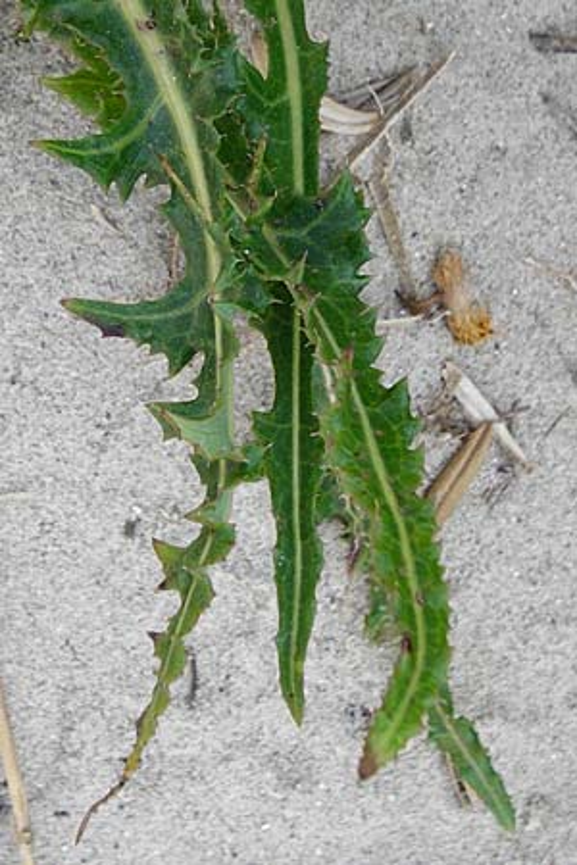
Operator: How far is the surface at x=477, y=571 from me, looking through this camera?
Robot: about 60.9cm
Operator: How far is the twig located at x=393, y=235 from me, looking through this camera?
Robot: about 59.0cm
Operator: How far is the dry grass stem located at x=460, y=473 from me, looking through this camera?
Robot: about 60.3cm
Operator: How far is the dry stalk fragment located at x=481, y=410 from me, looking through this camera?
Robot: about 60.1cm
